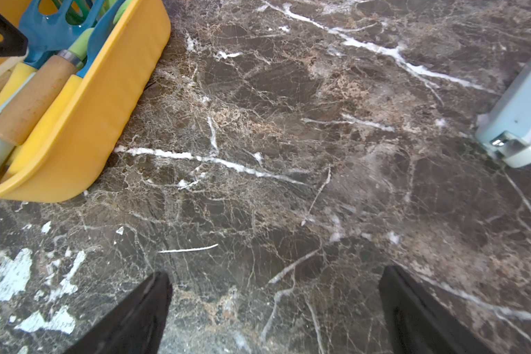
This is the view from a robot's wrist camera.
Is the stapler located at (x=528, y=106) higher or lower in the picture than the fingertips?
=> higher
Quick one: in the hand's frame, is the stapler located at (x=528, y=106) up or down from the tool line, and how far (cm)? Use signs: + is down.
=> -4.0
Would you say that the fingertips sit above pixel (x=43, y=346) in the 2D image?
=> yes
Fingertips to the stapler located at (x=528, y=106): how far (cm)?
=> 22.4
